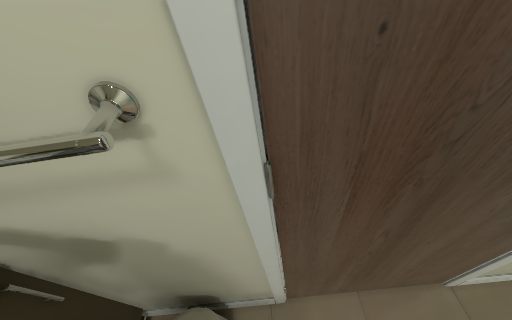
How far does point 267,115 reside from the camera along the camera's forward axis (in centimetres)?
25.5

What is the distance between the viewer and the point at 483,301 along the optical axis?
1.01m

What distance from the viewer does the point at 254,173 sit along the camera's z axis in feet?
1.02

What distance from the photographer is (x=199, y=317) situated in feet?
2.62

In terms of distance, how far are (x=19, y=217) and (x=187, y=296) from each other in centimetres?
74.0

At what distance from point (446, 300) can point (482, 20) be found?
1.36 metres

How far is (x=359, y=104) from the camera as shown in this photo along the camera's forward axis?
252mm

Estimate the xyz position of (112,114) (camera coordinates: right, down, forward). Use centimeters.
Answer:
(-14.1, -4.5, 20.9)

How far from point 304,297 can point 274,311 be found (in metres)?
0.17

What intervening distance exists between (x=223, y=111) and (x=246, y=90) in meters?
0.03

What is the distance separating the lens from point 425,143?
0.31 metres

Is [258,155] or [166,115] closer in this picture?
[166,115]

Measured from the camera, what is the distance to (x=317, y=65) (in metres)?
0.21

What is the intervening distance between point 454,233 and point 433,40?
24.22 inches

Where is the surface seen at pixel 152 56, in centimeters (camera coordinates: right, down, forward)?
(-9.6, -9.6, 19.7)

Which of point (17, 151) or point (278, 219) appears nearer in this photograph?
point (17, 151)

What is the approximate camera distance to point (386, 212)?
1.516ft

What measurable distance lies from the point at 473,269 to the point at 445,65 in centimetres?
112.3

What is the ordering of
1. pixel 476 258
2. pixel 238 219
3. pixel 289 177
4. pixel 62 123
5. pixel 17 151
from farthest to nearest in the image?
pixel 476 258, pixel 238 219, pixel 289 177, pixel 62 123, pixel 17 151

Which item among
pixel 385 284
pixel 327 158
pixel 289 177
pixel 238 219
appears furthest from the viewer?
pixel 385 284

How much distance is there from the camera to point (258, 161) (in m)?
0.30

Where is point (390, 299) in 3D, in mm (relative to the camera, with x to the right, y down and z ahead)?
(672, 697, 1060)

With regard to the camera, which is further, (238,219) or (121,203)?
(238,219)
